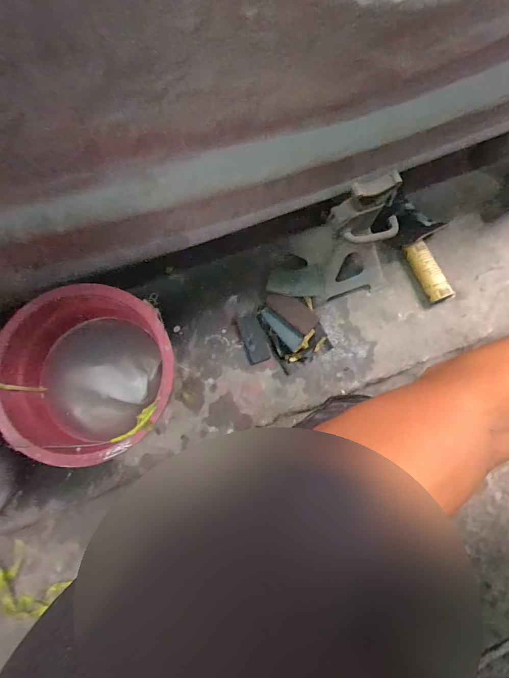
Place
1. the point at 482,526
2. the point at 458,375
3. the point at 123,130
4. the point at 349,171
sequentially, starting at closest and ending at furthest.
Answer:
the point at 458,375 → the point at 123,130 → the point at 349,171 → the point at 482,526

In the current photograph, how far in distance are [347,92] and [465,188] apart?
2.018 ft

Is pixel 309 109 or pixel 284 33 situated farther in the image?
pixel 309 109

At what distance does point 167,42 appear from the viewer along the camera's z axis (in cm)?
34.9

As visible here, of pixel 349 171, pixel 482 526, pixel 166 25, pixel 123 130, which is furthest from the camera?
pixel 482 526

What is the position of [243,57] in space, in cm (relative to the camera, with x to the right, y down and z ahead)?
(-1.1, -28.8, 38.5)

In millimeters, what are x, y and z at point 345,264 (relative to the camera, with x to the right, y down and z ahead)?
(196, -162, 814)

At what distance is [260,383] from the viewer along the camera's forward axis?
809 millimetres

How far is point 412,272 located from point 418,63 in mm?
470

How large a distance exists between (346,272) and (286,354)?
0.22m

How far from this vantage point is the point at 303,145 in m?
0.58

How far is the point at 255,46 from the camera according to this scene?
37.1cm

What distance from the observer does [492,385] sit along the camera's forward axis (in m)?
0.21

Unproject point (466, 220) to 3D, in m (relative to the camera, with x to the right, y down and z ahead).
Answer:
(0.511, -0.284, 0.904)

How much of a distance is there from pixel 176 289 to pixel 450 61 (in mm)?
586

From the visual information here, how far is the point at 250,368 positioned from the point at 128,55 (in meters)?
0.58

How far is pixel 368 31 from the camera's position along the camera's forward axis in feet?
1.26

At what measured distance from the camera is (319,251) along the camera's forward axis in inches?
31.20

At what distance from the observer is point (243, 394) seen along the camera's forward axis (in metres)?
0.81

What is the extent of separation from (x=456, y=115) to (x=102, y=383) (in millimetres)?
794

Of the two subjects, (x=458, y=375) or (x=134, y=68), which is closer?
(x=458, y=375)

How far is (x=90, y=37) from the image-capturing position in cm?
32.6

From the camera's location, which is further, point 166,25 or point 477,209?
point 477,209
